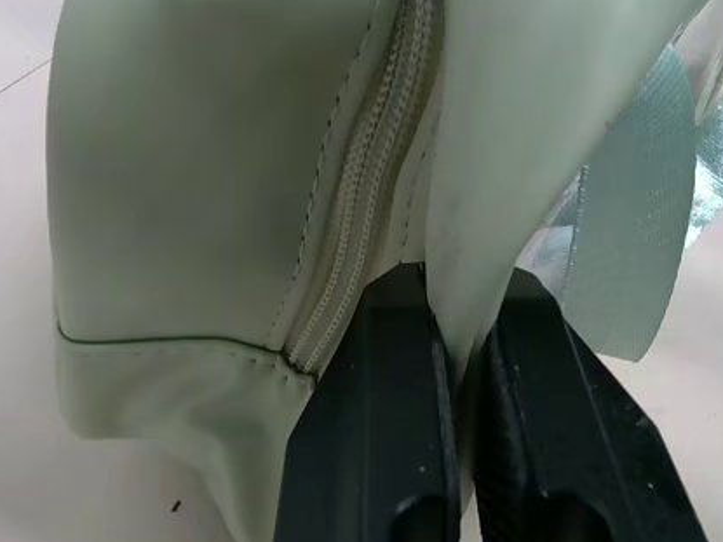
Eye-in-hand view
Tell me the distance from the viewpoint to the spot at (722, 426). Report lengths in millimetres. From the viewpoint of this photo, the spot at (722, 426) is 222 mm away.
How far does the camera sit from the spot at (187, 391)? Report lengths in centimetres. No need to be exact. Along the camera's viewing axis, the spot at (187, 391) is 13 cm out.
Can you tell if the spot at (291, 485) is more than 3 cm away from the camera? yes
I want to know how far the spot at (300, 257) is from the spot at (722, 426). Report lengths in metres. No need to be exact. Measured in 3D, the distance from the spot at (300, 257) to the spot at (722, 426) is 0.18 m.
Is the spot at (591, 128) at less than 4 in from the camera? yes
